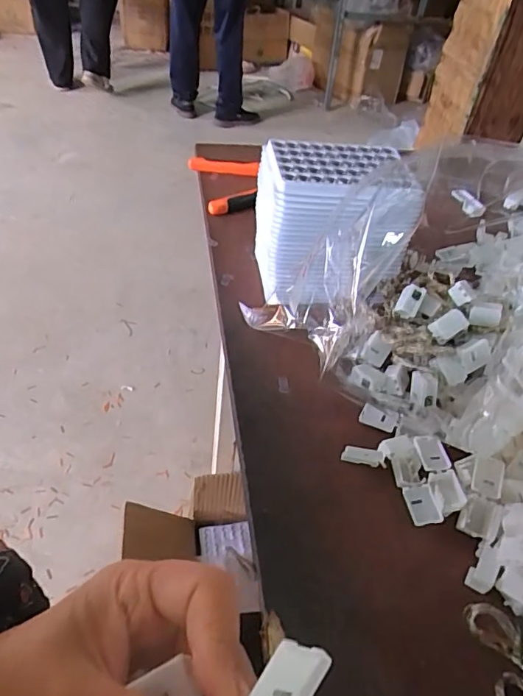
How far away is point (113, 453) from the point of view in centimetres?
115.6

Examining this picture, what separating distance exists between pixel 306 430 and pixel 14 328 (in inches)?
50.65

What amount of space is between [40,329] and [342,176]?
1.237m

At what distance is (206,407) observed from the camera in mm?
1293

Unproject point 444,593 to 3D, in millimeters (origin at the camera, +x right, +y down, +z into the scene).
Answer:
(112, 151, 313)

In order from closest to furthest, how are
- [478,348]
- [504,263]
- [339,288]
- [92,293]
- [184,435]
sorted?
1. [478,348]
2. [339,288]
3. [504,263]
4. [184,435]
5. [92,293]

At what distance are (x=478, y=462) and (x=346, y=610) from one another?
13.8 centimetres

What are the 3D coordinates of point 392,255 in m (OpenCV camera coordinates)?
(0.122, -0.086, 0.474)

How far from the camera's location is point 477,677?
0.932ft

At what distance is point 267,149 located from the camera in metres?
0.457

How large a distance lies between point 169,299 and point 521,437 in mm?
1340

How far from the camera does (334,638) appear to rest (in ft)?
0.963

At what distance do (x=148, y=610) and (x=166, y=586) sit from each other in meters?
0.011

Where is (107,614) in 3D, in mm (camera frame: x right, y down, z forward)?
(-56, 98, 187)

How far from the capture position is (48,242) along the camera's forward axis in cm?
175.6

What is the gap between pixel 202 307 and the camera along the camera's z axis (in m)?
1.613

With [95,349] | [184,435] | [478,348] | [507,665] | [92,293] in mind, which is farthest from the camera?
[92,293]

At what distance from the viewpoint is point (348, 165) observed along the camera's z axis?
447 millimetres

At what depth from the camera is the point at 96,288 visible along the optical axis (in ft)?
5.264

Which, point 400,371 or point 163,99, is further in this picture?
point 163,99

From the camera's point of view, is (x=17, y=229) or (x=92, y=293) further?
(x=17, y=229)

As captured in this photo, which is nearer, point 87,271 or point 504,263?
point 504,263

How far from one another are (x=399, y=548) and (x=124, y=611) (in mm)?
199
